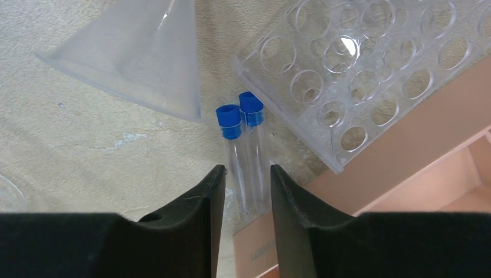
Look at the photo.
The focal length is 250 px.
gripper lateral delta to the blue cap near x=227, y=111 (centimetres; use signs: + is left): 1.1
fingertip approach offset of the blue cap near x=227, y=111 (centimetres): 2.0
